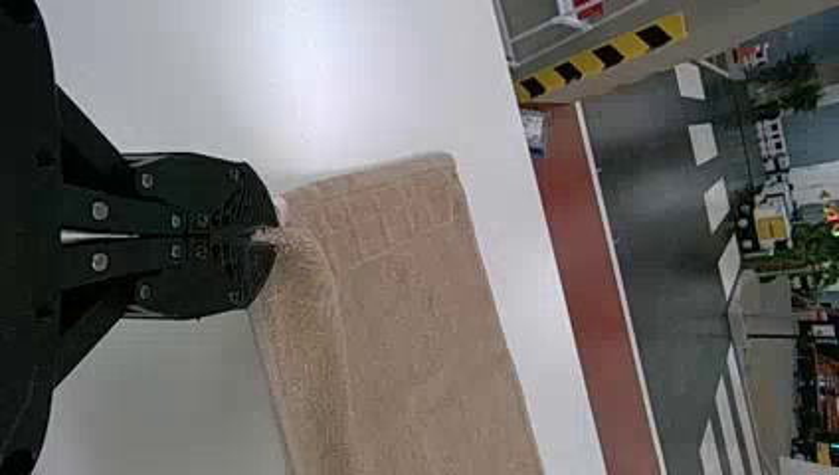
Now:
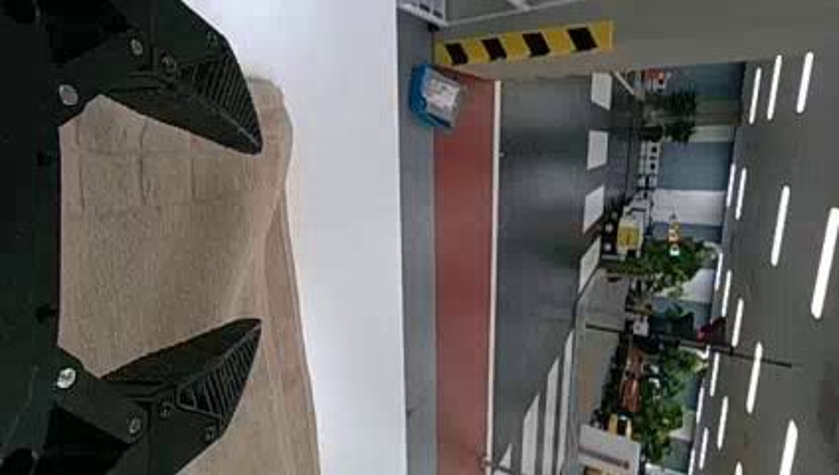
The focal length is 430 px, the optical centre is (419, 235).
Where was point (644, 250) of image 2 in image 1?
[796, 238]
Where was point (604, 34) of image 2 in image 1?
[676, 25]
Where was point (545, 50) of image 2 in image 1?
[618, 58]
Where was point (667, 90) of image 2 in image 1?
[770, 60]
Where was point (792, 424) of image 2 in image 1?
out of view
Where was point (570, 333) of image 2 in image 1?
[730, 347]
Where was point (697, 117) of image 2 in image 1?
[820, 78]
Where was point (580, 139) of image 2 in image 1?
[680, 137]
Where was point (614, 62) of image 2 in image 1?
[694, 48]
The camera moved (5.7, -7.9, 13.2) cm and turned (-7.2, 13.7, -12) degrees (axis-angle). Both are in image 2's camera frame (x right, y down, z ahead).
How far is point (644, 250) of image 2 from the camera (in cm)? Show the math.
In image 1: (796, 238)
Lens distortion: small
Corrected for the turn = (796, 238) rotated by (7.2, -13.7, 12) degrees = (641, 244)
Parallax in y = 244 - 250 = -6 px, too small to triangulate
Depth by eye ≈ 869.4 cm
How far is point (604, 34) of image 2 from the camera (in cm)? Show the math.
In image 1: (676, 25)
Lens distortion: small
Corrected for the turn = (676, 25) rotated by (7.2, -13.7, 12) degrees = (602, 30)
Parallax in y = 30 - 34 = -4 px, too small to triangulate
Depth by eye ≈ 168.1 cm
